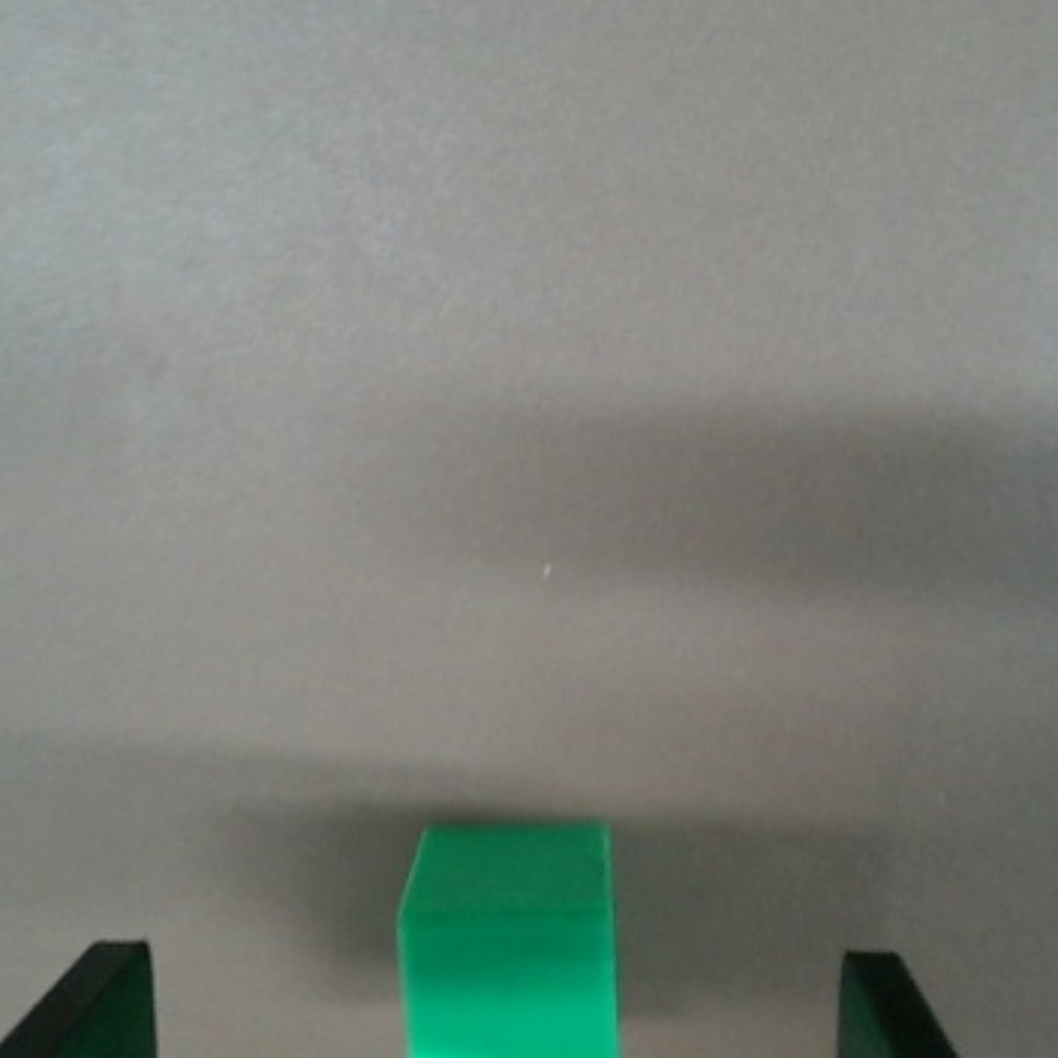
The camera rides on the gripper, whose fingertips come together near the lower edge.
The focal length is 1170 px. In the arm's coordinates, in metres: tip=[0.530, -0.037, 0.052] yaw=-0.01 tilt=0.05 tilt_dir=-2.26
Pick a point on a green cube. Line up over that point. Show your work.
Green cube: at (506, 930)
Going straight down, the gripper lands at: (503, 994)
Gap right in the image: about 0.001 m
Gap up in the image: about 0.010 m
Image right, in the arm's axes = (cos(yaw), sin(yaw)) = (cos(-0.01), sin(-0.01)) = (1.000, -0.010)
Image up, in the arm's axes = (-sin(yaw), cos(yaw)) = (0.010, 1.000)
Move = gap right * image right + gap up * image up = 0.001 * (1.000, -0.010) + 0.010 * (0.010, 1.000) = (0.001, 0.010) m
Goal = tip + move = (0.530, -0.037) + (0.001, 0.010) = (0.531, -0.027) m
Distance to move = sqrt(0.001^2 + 0.010^2) = 0.010 m
Lined up before the move (within 0.02 m)? 0.010 < 0.02, so yes
